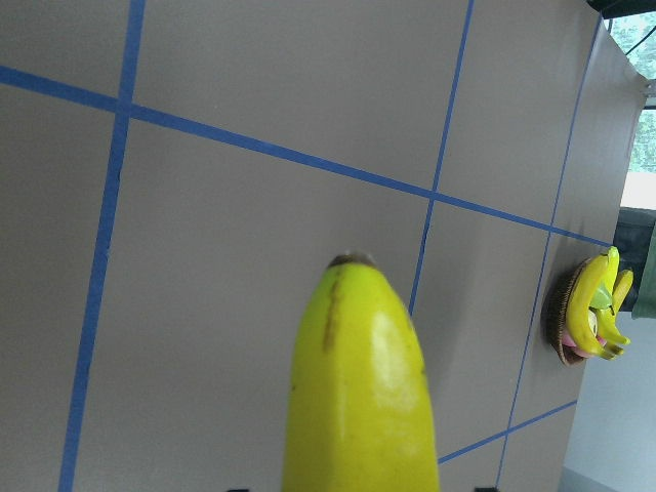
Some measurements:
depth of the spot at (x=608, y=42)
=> 926 mm
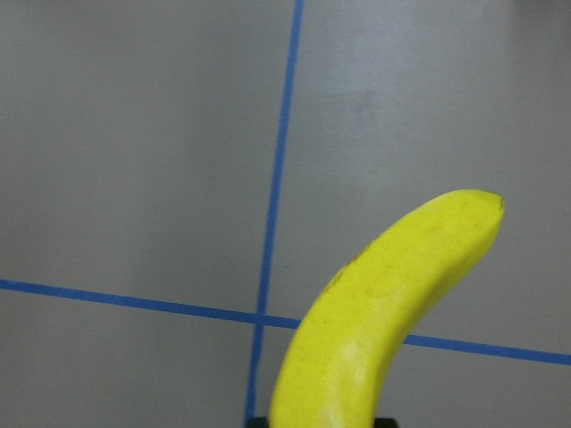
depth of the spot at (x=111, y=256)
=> 453 mm
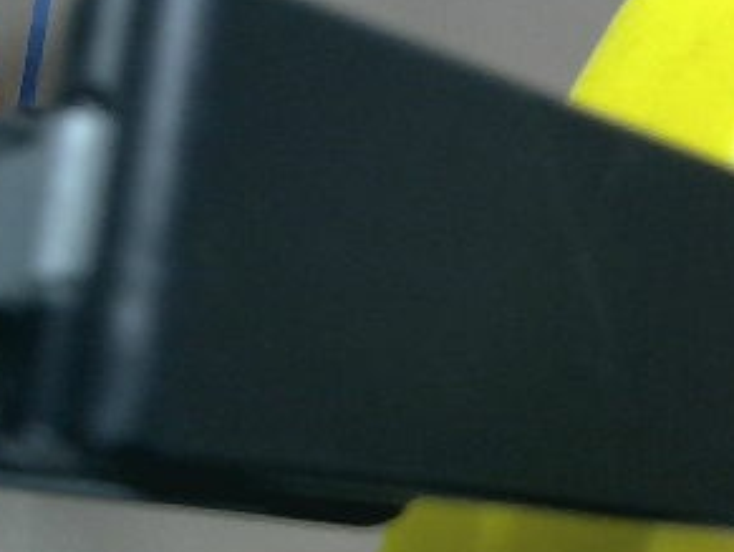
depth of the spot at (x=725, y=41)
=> 131 mm
